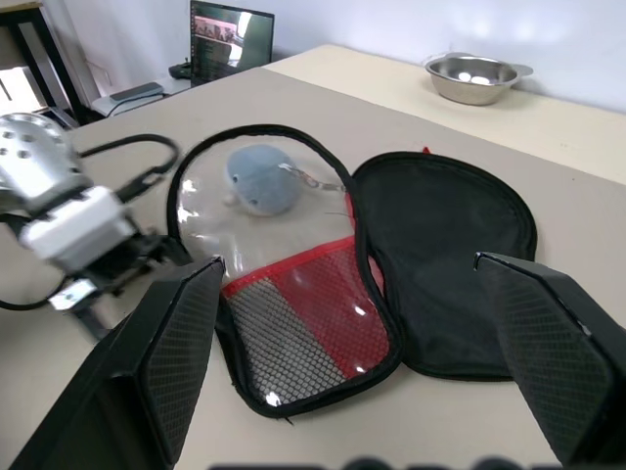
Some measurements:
**From the camera, how far is point (x=530, y=167)? Answer in mm. Just the number.**
452

**Distance from camera to point (x=372, y=274): does it exceed 600 mm? Write 1 for yes and 0 for no.**
0

**Give an estimate of the distance between point (x=475, y=200) and point (x=530, y=167). Answer in mm. Just the number.**
111

**What depth does the camera see point (x=364, y=175) at? Answer in mm. Just the number.**
433

**If I'm looking through this camera, how far away is point (x=137, y=432)? Answer in mm. Just the number.**
64

**At what distance from the camera does point (x=225, y=249) appear? Answer in mm. Just the number.**
348

**From where the camera stands, is point (x=475, y=200) or point (x=392, y=148) closer?**
point (x=475, y=200)

**How far are point (x=137, y=432) and point (x=392, y=148) from each other? Answer in mm. Just the number.**
474

